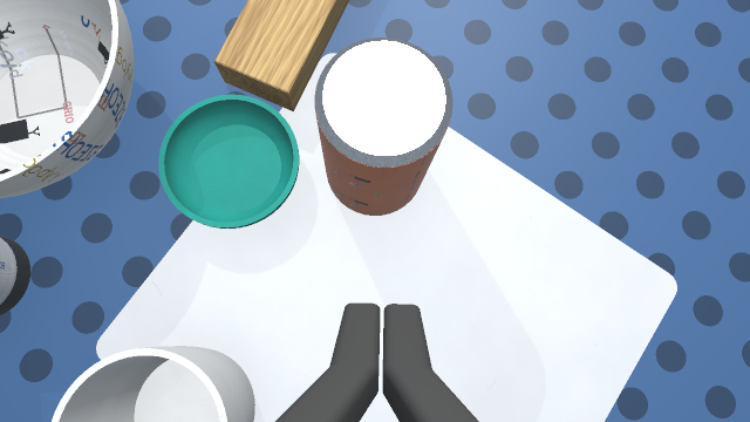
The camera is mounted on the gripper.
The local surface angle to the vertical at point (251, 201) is 89 deg.
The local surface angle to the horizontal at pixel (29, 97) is 0 deg.
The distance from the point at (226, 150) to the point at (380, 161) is 15.7 centimetres.
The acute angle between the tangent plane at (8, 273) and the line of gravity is 0 deg.
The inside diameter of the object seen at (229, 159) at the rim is 8.2 centimetres.
